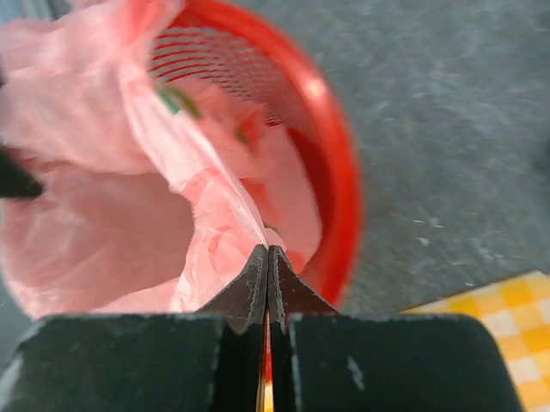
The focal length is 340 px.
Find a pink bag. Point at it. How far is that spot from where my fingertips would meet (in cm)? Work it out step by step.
Where the fingertips would meet: pixel (268, 253), depth ≈ 14.9 cm
Pink bag: pixel (157, 205), depth ≈ 30.0 cm
Ahead = object depth - fingertip depth = 30.0 - 14.9 = 15.1 cm
Right of the fingertips ≈ -10.1 cm
Down from the fingertips ≈ -2.2 cm
Straight-line distance = sqrt(ahead^2 + right^2 + down^2) = sqrt(15.1^2 + (-10.1)^2 + (-2.2)^2) = 18.3 cm
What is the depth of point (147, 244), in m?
0.29
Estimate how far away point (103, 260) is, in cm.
26.4
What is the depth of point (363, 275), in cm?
38.9
